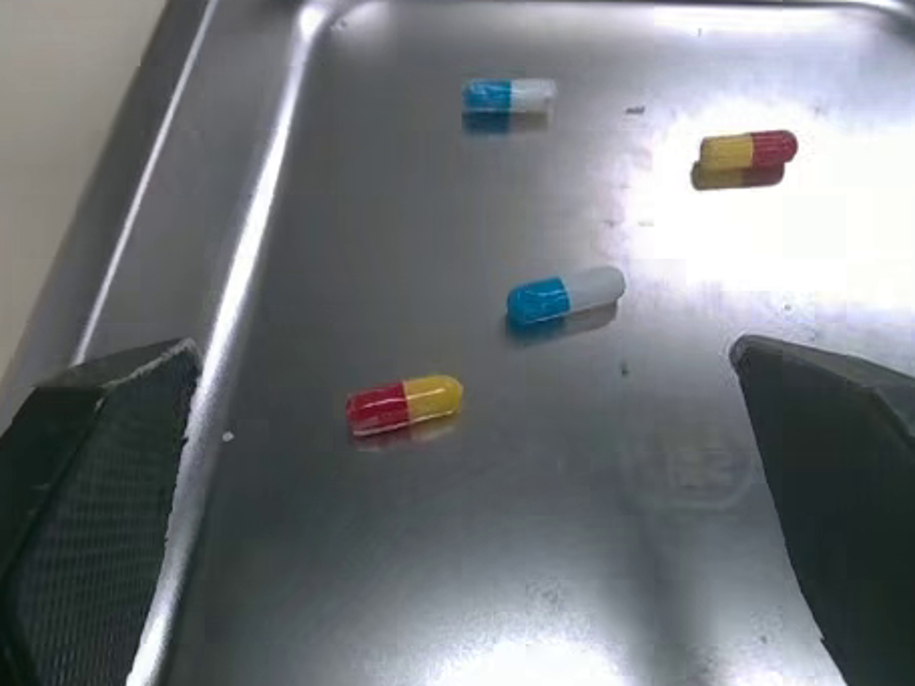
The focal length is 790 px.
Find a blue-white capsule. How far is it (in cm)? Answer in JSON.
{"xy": [564, 295], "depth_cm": 14.9}
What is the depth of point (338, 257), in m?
0.162
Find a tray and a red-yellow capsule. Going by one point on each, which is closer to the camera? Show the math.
Tray: pixel (546, 580), depth ≈ 12.3 cm
Red-yellow capsule: pixel (769, 149), depth ≈ 16.7 cm
Depths: 12.3 < 16.7
Answer: tray
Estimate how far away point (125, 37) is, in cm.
20.7
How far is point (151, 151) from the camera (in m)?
0.152
